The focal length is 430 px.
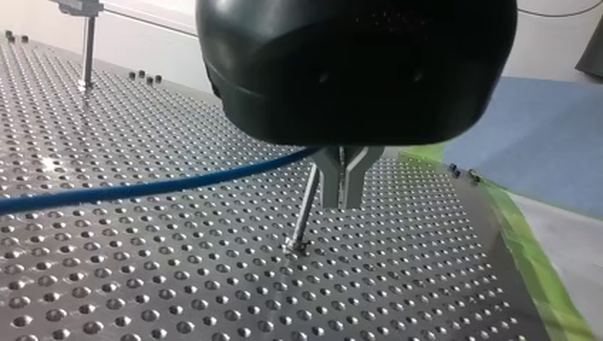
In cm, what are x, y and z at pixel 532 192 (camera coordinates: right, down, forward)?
(42.5, 1.6, 81.6)

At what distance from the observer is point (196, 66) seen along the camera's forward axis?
3.822 ft

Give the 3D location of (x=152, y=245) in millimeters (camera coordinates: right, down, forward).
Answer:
(-103, 41, 291)

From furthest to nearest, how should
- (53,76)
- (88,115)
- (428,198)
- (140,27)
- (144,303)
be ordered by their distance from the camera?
(140,27) → (53,76) → (428,198) → (88,115) → (144,303)

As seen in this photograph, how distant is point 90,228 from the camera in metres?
0.290

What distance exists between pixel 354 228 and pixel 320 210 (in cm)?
3.8

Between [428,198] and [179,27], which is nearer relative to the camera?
[428,198]

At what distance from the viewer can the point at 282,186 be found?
44.0cm

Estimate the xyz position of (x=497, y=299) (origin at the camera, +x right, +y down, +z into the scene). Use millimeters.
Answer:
(151, 91, 344)

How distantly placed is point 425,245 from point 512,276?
0.262 ft

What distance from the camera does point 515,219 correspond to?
1.760 feet

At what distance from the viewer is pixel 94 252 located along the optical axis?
26.9 cm

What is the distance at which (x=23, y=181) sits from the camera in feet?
1.058

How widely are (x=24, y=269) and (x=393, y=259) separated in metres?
0.258

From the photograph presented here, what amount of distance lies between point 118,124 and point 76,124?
4.4 centimetres

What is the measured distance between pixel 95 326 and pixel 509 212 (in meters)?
0.498

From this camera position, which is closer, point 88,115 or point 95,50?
point 88,115

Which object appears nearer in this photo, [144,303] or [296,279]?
[144,303]

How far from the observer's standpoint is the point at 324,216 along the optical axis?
0.400 meters

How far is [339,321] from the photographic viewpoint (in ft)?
0.879

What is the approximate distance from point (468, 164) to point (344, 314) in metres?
0.687

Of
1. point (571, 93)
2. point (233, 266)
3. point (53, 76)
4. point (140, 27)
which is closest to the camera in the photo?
point (233, 266)

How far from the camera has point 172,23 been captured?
3.773 feet
